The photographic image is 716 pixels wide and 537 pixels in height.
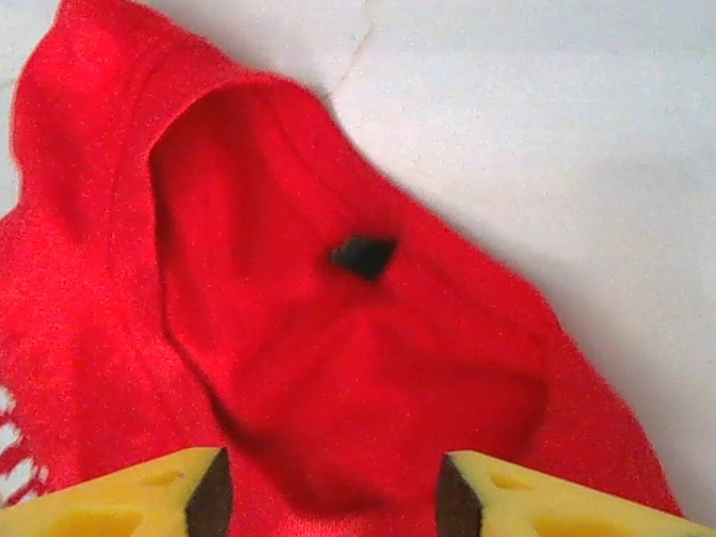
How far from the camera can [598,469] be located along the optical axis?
14.4 cm

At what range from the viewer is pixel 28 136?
193 mm

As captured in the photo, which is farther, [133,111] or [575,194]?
[133,111]

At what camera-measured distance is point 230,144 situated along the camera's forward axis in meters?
0.177

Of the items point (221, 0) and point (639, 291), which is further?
point (221, 0)

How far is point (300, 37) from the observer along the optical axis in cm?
17.6

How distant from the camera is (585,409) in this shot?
0.484ft

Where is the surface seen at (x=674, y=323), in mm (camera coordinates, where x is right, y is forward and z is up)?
(78, 145, -14)

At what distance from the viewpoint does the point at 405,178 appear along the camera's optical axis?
16.8 cm

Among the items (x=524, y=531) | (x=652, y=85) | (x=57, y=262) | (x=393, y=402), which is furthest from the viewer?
(x=57, y=262)

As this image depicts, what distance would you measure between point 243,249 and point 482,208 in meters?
0.073

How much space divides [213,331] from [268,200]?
4.5 centimetres

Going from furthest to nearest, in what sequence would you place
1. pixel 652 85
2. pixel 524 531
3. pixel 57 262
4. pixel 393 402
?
pixel 57 262 → pixel 393 402 → pixel 652 85 → pixel 524 531

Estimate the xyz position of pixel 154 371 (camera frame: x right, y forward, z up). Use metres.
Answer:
(-0.067, 0.184, -0.034)

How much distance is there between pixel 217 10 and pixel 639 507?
0.181m

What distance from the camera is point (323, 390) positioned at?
0.566 feet

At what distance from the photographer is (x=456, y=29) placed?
0.157m

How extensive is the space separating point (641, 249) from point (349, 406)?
0.089 meters

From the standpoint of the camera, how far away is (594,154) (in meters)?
0.148

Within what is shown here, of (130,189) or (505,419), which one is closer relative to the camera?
(505,419)

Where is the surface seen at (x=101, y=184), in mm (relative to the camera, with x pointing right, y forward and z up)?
(-86, 185, 28)

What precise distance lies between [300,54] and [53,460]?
179 millimetres
